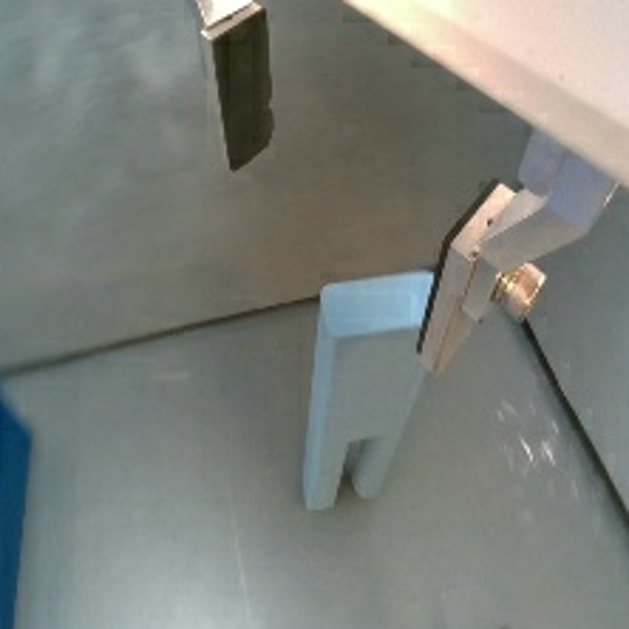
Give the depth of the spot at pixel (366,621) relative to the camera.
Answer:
10.2 inches
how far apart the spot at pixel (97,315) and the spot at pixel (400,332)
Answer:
9.5 inches
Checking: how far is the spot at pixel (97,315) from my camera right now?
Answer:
12.6 inches
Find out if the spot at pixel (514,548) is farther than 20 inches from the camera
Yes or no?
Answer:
no
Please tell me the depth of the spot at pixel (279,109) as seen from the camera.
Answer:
12.9 inches
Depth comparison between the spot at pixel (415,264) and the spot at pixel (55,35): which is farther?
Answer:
the spot at pixel (415,264)
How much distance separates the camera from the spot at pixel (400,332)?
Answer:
6.8 inches
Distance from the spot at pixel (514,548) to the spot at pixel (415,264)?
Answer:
7.0 inches
